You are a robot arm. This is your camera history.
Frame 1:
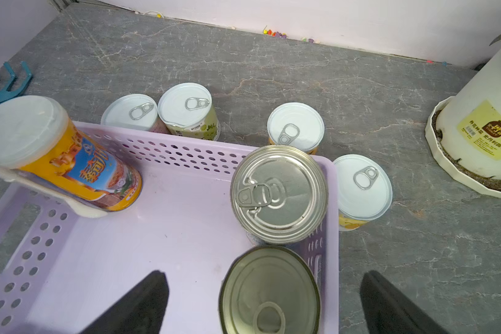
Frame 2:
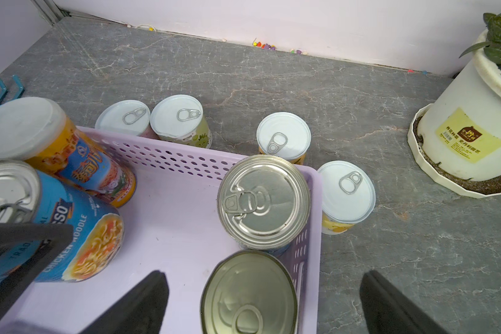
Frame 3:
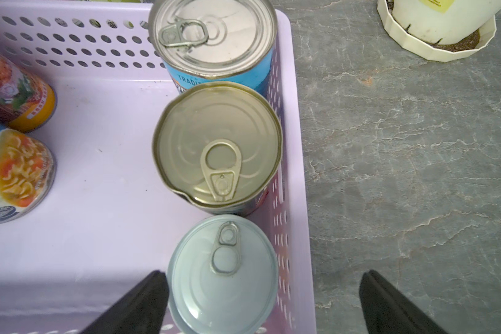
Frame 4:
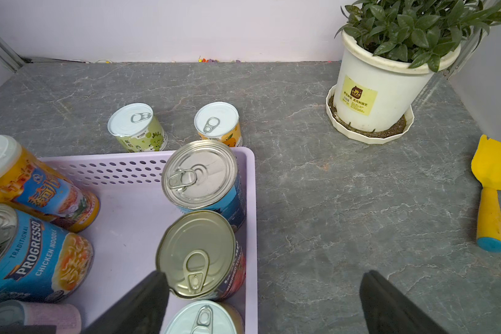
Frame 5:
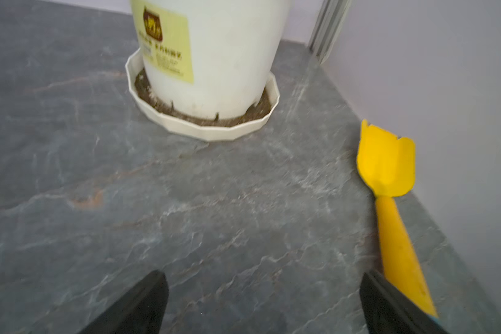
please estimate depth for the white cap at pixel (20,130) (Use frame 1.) Roughly 168 mm.
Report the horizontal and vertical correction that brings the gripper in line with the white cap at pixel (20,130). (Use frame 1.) 199 mm to the left and 37 mm up, then it's aligned.
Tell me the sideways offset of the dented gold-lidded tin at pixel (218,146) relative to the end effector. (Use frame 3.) Probably 26 mm to the left.
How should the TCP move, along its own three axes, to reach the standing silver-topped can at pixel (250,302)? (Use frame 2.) Should be 9 mm to the left, 67 mm down and 33 mm forward.
